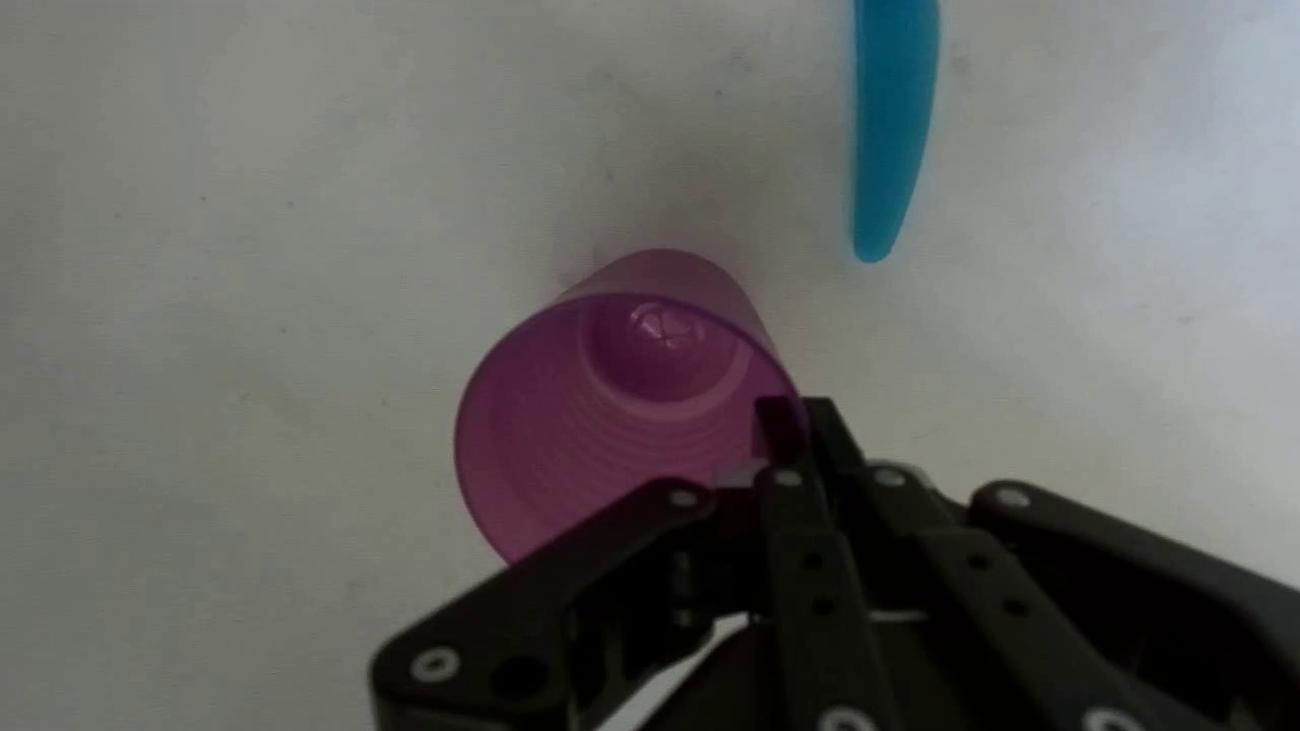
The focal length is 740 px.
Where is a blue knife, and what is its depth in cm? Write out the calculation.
Location: (893, 132)
Edge pixels: (850, 131), (928, 131)
Span in pixels = 928 - 850 = 78 px
Real span ≈ 2.1 cm
Distance from the camera = focal length * real span / span in pixels = 740 * 2.1 / 78 = 19.9 cm
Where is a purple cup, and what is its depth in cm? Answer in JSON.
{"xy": [608, 406], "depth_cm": 21.9}
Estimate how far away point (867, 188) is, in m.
0.212
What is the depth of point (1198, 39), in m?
0.198
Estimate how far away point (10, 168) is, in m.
0.210
